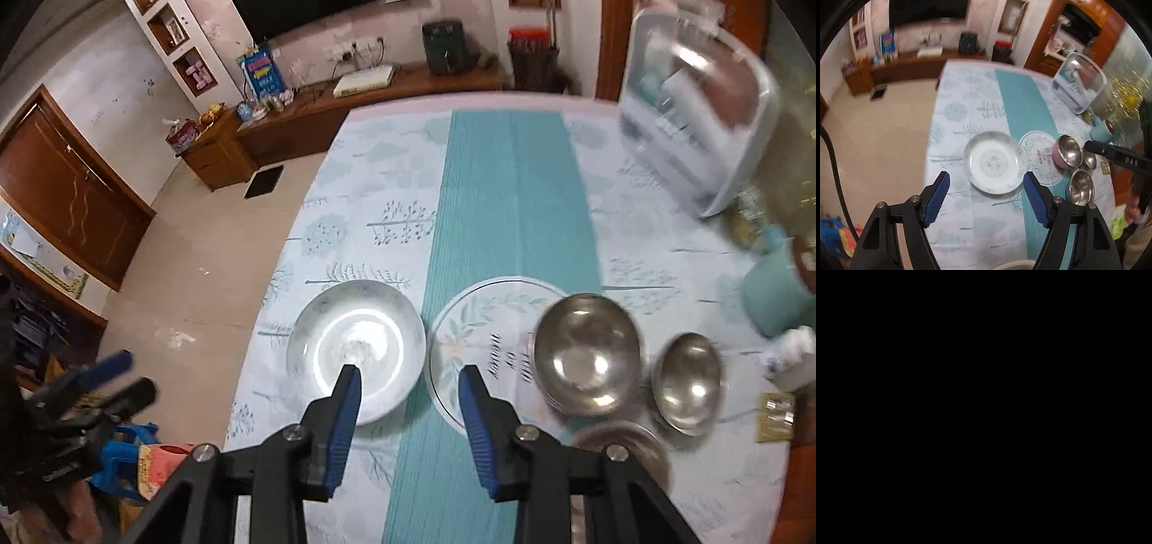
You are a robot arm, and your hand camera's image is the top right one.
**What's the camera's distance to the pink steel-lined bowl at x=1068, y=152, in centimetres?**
38.4 cm or so.

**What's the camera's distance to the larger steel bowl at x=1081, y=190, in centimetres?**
35.0 cm or so.

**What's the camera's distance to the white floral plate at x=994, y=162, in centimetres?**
35.2 cm or so.

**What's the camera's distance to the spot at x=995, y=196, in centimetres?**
30.7 cm or so.

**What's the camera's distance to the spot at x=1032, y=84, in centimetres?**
61.2 cm or so.

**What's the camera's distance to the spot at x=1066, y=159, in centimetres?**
38.2 cm or so.

